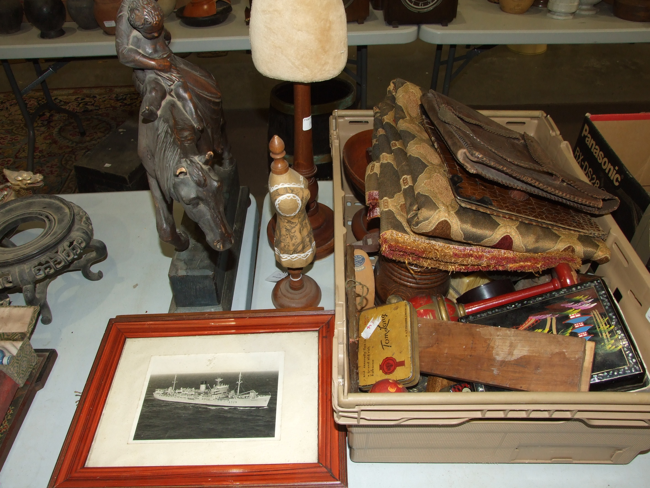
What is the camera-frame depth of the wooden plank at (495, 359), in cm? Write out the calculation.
Edges: (418, 344), (592, 369)
Physical span parallel to the image plane ~ 32.6 cm
Span in the image = sqrt((592 - 418)**2 + (369 - 344)**2) = 176 px
Focal length ~ 450 px
Distance = focal length * physical span / span in the image = 450 * 32.6 / 176 = 83.4 cm
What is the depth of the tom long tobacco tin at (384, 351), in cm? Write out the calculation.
Edges: (404, 301), (404, 386)
Physical span parallel to the image plane ~ 16.1 cm
Span in the image = 386 - 301 = 85 px
Distance = focal length * physical span / span in the image = 450 * 16.1 / 85 = 85.2 cm
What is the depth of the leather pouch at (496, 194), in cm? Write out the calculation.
Edges: (422, 124), (604, 239)
Physical span parallel to the image plane ~ 42.3 cm
Span in the image = sqrt((604 - 422)**2 + (239 - 124)**2) = 215 px
Distance = focal length * physical span / span in the image = 450 * 42.3 / 215 = 88.5 cm
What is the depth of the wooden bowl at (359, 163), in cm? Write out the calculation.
Edges: (367, 129), (364, 197)
Physical span parallel to the image plane ~ 18.7 cm
Span in the image = sqrt((367 - 364)**2 + (197 - 129)**2) = 68 px
Distance = focal length * physical span / span in the image = 450 * 18.7 / 68 = 123.8 cm
